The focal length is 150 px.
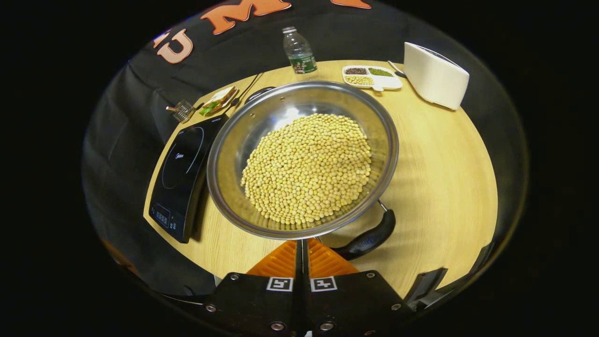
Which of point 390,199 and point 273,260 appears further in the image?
point 390,199

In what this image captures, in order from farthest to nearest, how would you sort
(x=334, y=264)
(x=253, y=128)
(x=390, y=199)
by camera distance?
(x=253, y=128)
(x=390, y=199)
(x=334, y=264)

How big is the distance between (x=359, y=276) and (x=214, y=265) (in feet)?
0.81

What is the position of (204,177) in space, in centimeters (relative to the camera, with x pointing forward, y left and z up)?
(25.3, 17.5, 1.3)

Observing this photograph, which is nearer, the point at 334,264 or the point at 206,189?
the point at 334,264

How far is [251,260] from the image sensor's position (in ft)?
0.62

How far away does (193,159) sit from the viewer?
26.3cm

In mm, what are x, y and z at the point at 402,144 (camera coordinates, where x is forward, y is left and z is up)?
(192, -162, 67)

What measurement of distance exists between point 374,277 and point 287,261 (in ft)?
0.20

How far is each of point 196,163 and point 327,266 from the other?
29.4 centimetres

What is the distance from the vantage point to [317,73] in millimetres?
286

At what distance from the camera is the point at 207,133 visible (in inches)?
11.08

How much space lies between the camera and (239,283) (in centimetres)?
6.0

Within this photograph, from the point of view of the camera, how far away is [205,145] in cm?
26.4

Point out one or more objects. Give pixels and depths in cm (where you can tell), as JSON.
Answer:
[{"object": "black induction cooktop", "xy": [182, 173], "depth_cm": 25.9}, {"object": "white toaster", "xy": [435, 75]}, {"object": "small glass holder", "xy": [182, 111]}, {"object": "sandwich", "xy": [217, 99]}, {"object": "steel pot", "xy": [236, 141]}, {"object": "water bottle", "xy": [300, 52]}]

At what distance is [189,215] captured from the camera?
221mm

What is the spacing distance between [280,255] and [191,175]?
0.831 ft

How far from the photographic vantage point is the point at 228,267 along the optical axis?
0.19 m
